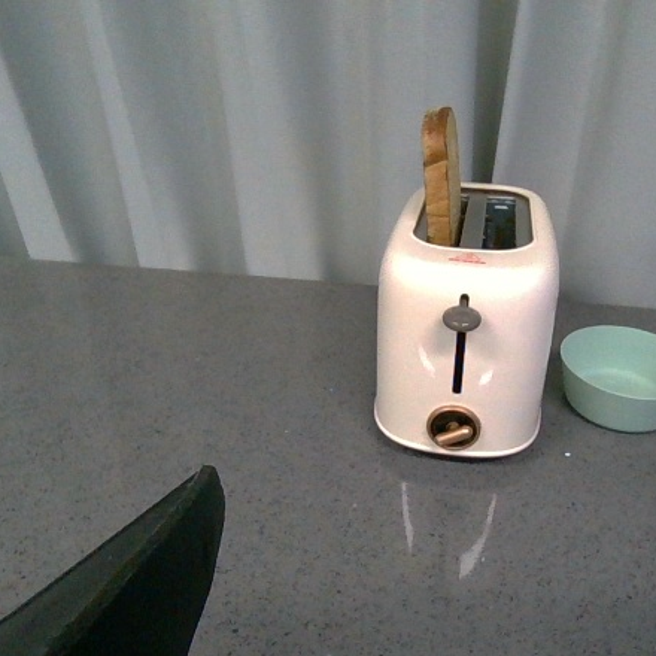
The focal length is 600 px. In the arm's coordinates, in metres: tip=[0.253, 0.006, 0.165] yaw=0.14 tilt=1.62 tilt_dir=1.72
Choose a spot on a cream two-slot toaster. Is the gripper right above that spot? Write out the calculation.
Cream two-slot toaster: at (461, 351)
Spot straight below the gripper: below the image
Gap right in the image ≈ 0.034 m
Gap up in the image ≈ 0.275 m
Image right, in the arm's axes = (cos(yaw), sin(yaw)) = (cos(0.14), sin(0.14)) = (0.990, 0.140)
Image up, in the arm's axes = (-sin(yaw), cos(yaw)) = (-0.140, 0.990)
Move = gap right × image right + gap up × image up = 0.034 × (0.990, 0.140) + 0.275 × (-0.140, 0.990) = (-0.005, 0.277) m
New position = tip + move = (0.253, 0.006) + (-0.005, 0.277) = (0.248, 0.283) m
Distance to move = √((-0.005)² + 0.277²) = 0.277 m
Lined up (within 0.02 m)? 0.277 ≥ 0.02, so no
